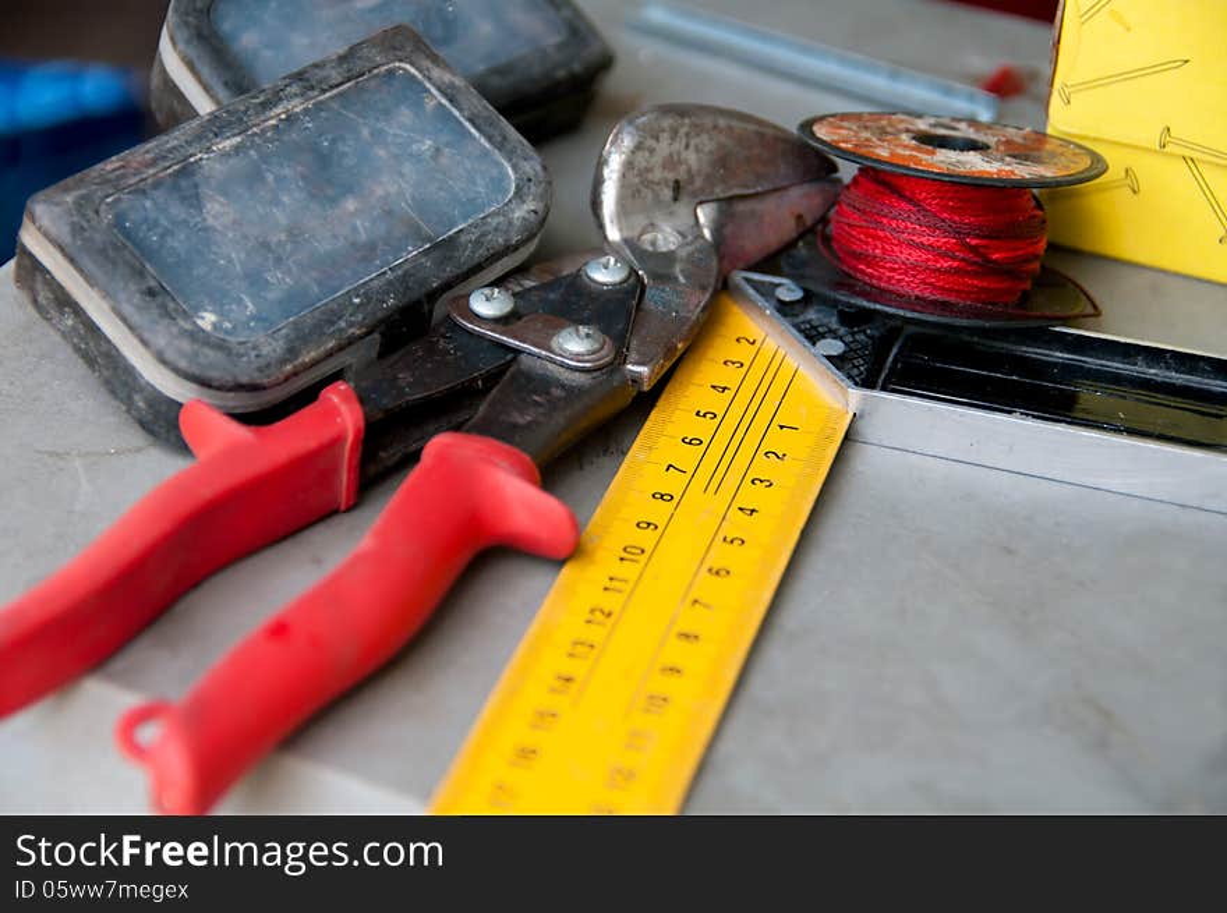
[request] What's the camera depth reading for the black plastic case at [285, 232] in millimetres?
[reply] 579 millimetres
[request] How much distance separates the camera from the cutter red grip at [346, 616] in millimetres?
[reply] 494 millimetres
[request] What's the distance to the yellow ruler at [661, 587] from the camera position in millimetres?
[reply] 539 millimetres
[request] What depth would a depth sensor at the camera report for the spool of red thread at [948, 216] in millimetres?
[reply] 619 millimetres
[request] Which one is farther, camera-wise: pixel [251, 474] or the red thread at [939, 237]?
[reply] The red thread at [939, 237]
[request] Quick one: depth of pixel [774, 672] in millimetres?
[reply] 525 millimetres
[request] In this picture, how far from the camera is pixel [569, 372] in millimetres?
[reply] 576 millimetres
